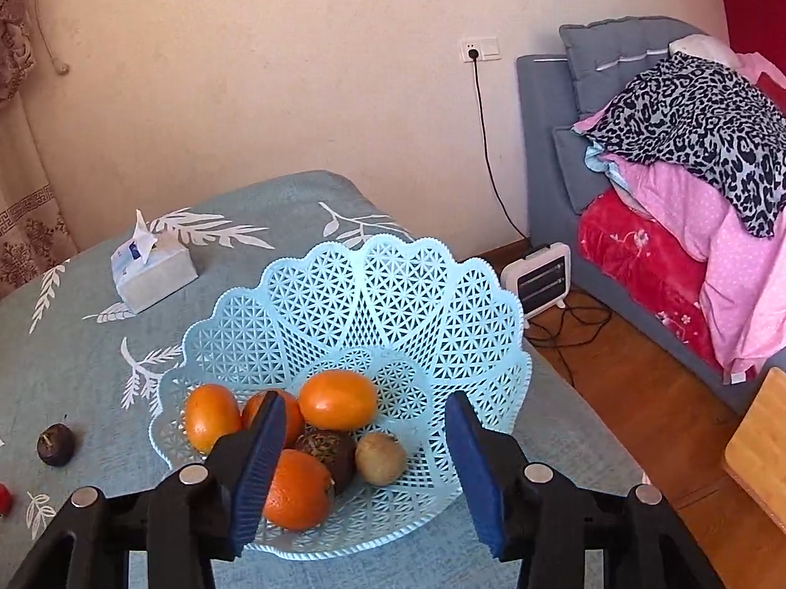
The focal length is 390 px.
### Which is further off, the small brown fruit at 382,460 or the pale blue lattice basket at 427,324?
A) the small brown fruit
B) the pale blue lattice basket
B) the pale blue lattice basket

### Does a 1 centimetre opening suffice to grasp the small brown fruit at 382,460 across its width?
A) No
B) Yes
A) No

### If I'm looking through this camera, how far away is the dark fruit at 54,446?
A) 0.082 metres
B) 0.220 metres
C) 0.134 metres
B) 0.220 metres

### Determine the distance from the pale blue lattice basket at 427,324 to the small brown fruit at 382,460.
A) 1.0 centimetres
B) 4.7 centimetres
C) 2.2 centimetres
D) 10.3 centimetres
D) 10.3 centimetres

